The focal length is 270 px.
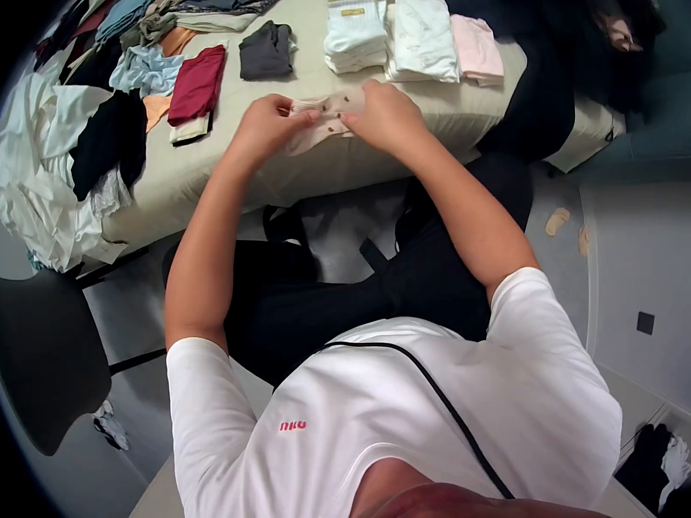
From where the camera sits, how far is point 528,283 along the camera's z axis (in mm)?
273

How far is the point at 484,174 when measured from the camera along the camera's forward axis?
0.391 metres

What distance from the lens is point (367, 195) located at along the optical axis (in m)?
1.327

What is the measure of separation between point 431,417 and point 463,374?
0.185 feet

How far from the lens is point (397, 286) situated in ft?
1.376

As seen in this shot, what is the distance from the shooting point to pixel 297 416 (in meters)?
0.241

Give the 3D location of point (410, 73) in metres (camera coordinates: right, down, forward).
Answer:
(0.089, -0.286, 0.328)

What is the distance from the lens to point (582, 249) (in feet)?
2.794

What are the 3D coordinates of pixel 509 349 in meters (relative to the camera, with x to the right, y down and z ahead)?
(0.170, 0.098, 0.230)

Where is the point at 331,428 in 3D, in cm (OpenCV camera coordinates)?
(-1.8, 15.9, 21.5)

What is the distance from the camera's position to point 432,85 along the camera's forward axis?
1.197 ft

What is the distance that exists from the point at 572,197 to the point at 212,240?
1278mm

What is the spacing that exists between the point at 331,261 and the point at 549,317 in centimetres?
73.4

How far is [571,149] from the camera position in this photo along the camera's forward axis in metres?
0.484

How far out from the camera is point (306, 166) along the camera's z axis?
463mm

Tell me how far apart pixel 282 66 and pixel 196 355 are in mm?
440

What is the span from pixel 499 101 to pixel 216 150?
1.700 ft

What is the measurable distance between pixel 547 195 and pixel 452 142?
77.1 cm
